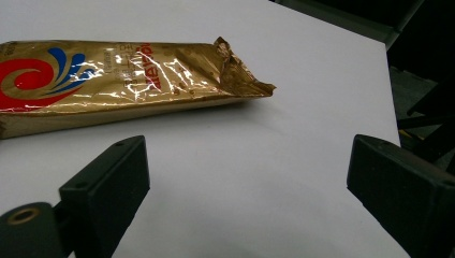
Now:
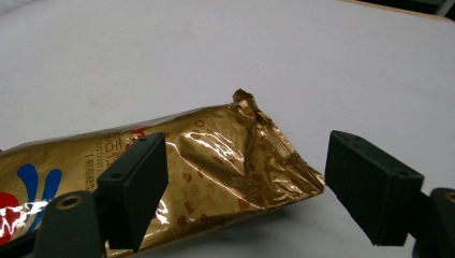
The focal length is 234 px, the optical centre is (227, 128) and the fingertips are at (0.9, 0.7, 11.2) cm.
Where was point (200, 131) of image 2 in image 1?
[190, 51]
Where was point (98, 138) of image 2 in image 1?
[112, 42]
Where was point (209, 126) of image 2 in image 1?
[197, 50]
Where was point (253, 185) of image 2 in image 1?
[226, 87]
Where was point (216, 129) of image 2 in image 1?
[202, 53]
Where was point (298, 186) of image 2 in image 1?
[257, 91]
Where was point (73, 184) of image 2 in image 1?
[94, 63]
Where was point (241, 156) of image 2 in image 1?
[218, 72]
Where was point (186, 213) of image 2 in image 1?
[179, 88]
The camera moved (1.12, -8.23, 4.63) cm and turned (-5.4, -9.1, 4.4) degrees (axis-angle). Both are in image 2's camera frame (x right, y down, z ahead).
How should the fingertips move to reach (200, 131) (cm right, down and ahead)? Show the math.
In image 1: (190, 51)
Lens distortion: small
Without the rotation = (190, 51) rotated by (5.4, 9.1, -4.4) degrees = (220, 29)
Parallax in y = 29 - 131 = -102 px
Pixels from centre = 29 - 128 = -99 px
Depth = (focal length · move down - pixels from centre · move ahead) / parallax = (234 · (-8.23) - (-99) · 4.63) / (-102) = (-1925.82 - (-458.37)) / (-102) = -1467.45 / (-102) = 14.4 cm
Right of the camera = (x - centre x) · depth / focal length = (200 - 227) · 14.4 / 234 = -1.7 cm
Down from the camera = (y - centre y) · depth / focal length = (131 - 128) · 14.4 / 234 = 0.2 cm
Offset = (right, down, depth) - fingertips = (-1.7, 0.2, 14.4) - (0.9, 0.7, 11.2) = (-2.6, -0.5, 3.2) cm
Would closing now pinch that exact spot? no
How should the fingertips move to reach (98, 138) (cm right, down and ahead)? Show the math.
In image 1: (112, 42)
Lens distortion: small
Without the rotation = (112, 42) rotated by (5.4, 9.1, -4.4) degrees = (145, 30)
Parallax in y = 30 - 138 = -108 px
Pixels from centre = 30 - 128 = -98 px
Depth = (focal length · move down - pixels from centre · move ahead) / parallax = (234 · (-8.23) - (-98) · 4.63) / (-108) = (-1925.82 - (-453.74)) / (-108) = -1472.08 / (-108) = 13.6 cm
Right of the camera = (x - centre x) · depth / focal length = (98 - 227) · 13.6 / 234 = -7.5 cm
Down from the camera = (y - centre y) · depth / focal length = (138 - 128) · 13.6 / 234 = 0.6 cm
Offset = (right, down, depth) - fingertips = (-7.5, 0.6, 13.6) - (0.9, 0.7, 11.2) = (-8.4, -0.1, 2.4) cm
Would closing now pinch that exact spot? no
